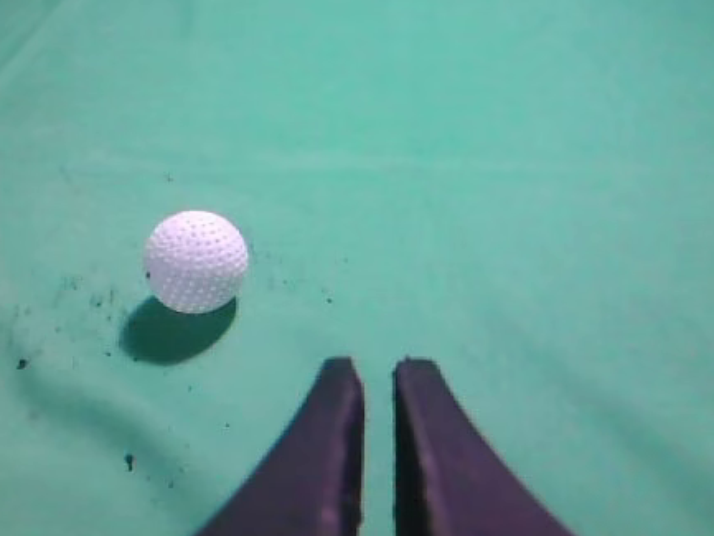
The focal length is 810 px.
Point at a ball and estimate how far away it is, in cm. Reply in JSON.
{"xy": [197, 263], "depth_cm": 28.6}
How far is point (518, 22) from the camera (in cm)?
48.9
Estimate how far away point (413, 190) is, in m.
0.36
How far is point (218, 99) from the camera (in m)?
0.44
